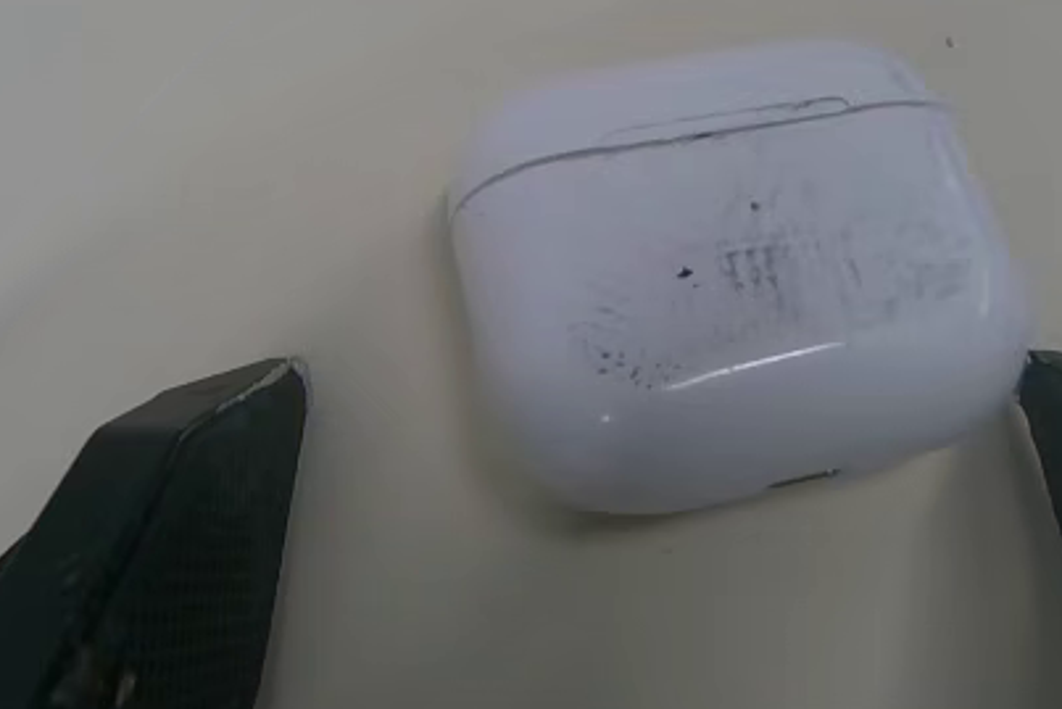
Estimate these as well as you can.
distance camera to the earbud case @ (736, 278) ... 8.5 cm
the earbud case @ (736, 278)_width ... 4.7 cm
